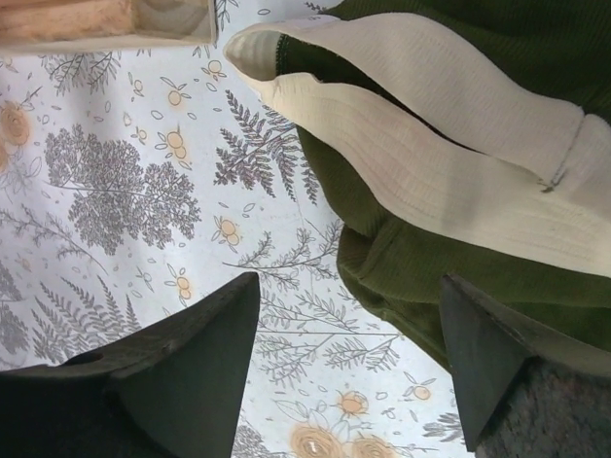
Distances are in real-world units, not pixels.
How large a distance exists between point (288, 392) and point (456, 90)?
0.22m

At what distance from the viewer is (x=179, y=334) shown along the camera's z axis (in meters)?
0.09

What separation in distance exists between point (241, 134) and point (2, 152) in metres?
0.21

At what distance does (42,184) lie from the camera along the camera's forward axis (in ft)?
1.07

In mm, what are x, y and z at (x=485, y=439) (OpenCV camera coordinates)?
(43, 50, 95)

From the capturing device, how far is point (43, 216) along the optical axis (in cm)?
33.8

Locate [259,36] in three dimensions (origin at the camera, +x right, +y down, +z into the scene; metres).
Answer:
(-0.019, -0.080, 0.179)

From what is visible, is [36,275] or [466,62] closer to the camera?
[466,62]

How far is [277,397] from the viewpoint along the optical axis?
289 mm

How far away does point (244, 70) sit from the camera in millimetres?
185

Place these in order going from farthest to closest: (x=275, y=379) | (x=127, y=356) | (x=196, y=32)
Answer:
1. (x=275, y=379)
2. (x=196, y=32)
3. (x=127, y=356)

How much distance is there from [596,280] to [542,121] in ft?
0.24

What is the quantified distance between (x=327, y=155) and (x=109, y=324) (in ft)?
0.80

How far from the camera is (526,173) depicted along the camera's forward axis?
13.9 cm

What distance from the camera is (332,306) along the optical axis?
0.805ft

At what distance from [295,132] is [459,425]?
18.8 centimetres

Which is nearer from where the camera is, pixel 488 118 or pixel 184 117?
pixel 488 118

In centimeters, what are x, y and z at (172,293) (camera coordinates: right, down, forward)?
(-9.1, 4.4, 30.2)

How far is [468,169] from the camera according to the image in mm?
142

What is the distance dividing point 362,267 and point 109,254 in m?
0.21

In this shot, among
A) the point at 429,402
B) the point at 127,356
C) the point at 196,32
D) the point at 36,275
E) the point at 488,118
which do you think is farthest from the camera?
the point at 36,275

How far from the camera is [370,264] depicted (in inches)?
7.13
